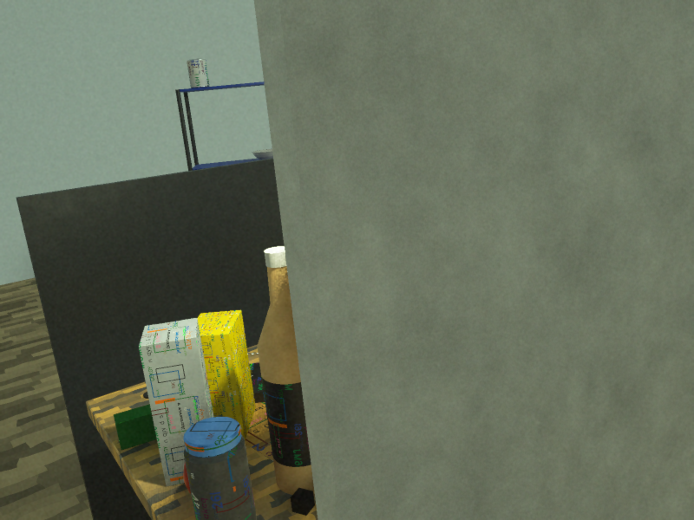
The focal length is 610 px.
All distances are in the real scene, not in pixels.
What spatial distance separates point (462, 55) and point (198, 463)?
1.642ft

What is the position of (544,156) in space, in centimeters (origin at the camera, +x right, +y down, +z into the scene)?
(10.7, -5.6, 33.0)

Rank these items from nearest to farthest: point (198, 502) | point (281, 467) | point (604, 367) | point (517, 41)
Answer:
point (517, 41), point (604, 367), point (198, 502), point (281, 467)

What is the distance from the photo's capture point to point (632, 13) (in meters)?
0.35

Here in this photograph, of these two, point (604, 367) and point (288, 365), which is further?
point (288, 365)

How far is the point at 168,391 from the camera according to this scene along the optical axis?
0.75 metres

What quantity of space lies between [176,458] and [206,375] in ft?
0.37

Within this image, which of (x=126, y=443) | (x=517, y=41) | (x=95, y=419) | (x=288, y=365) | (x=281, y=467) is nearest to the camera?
(x=517, y=41)

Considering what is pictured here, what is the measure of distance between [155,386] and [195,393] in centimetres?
4.9

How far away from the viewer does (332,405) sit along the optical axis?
275 mm

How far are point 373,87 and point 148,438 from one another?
77.8 centimetres

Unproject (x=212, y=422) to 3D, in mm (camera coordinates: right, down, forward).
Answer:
(-146, 177, 661)

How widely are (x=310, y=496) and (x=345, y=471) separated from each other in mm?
463

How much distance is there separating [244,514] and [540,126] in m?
0.52

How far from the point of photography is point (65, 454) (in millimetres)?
2221

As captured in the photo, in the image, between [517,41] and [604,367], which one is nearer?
[517,41]

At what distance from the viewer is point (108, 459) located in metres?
1.29

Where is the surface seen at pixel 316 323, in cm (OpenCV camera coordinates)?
(-1.3, 2.8, 26.2)

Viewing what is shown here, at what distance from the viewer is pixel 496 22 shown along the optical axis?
29.3 cm

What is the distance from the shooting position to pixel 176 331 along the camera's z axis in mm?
767

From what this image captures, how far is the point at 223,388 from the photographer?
0.85m

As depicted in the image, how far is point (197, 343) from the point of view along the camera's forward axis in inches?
29.49
